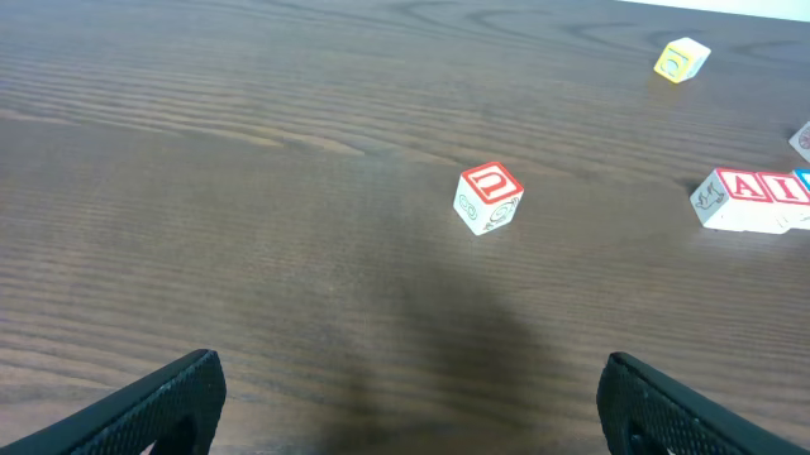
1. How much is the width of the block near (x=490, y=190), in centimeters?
4.1 centimeters.
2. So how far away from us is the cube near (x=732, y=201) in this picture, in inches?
10.5 inches.
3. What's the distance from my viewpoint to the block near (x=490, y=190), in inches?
9.9 inches.
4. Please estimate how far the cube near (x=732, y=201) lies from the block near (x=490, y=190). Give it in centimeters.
16.4 centimeters.
